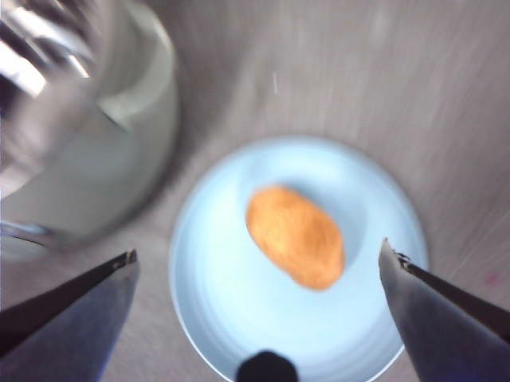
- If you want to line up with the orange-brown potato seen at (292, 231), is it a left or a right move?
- Right.
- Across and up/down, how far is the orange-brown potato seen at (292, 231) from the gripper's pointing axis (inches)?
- Right 0.9 inches, down 1.8 inches.
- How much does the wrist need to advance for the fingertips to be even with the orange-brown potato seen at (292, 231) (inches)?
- Roughly 4.4 inches.
